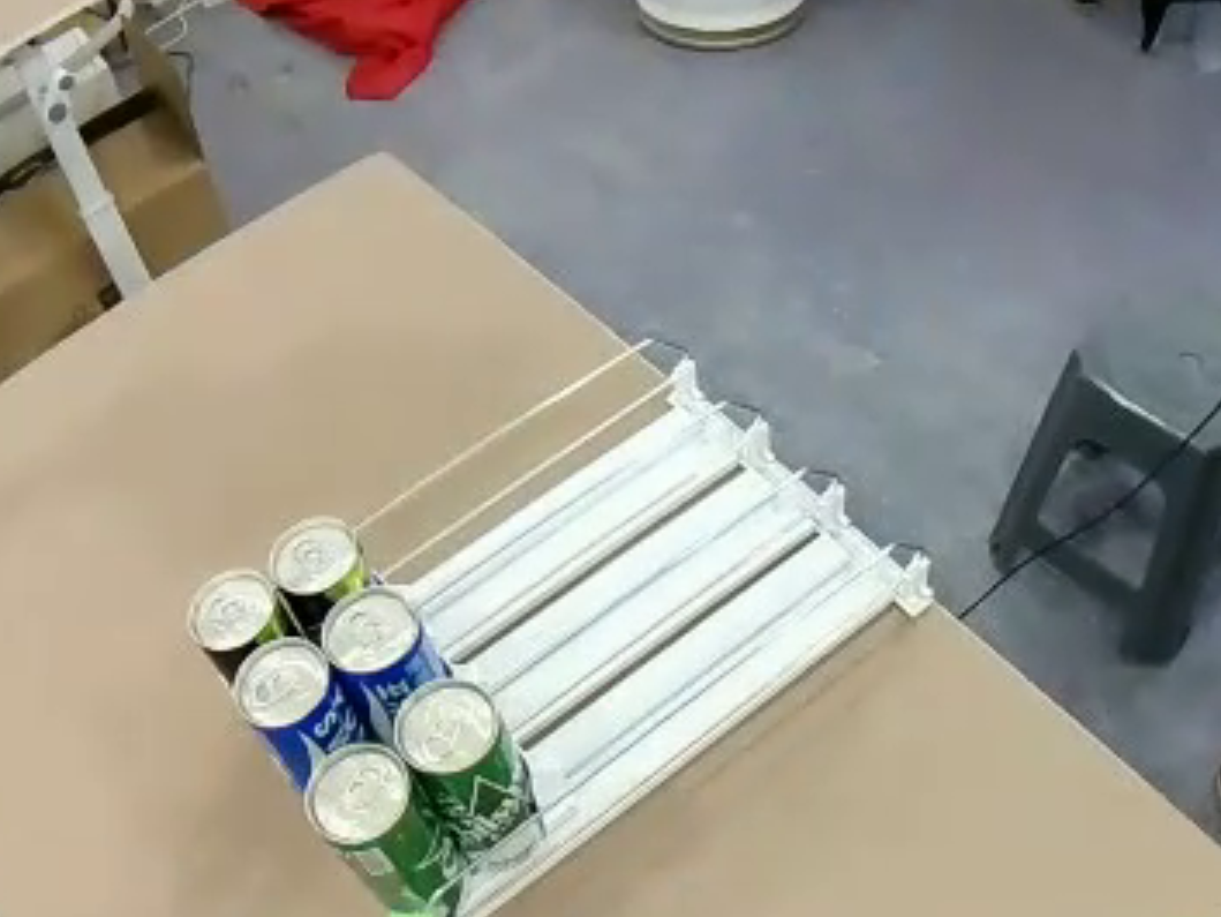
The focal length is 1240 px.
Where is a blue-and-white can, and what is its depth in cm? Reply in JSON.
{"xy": [288, 693], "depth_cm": 59.1}
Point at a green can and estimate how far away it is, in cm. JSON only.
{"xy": [368, 811], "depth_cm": 55.9}
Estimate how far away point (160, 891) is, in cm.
68.1
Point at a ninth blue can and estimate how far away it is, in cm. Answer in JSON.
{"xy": [382, 648], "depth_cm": 60.7}
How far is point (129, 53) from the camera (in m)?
2.050
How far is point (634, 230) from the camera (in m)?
2.309
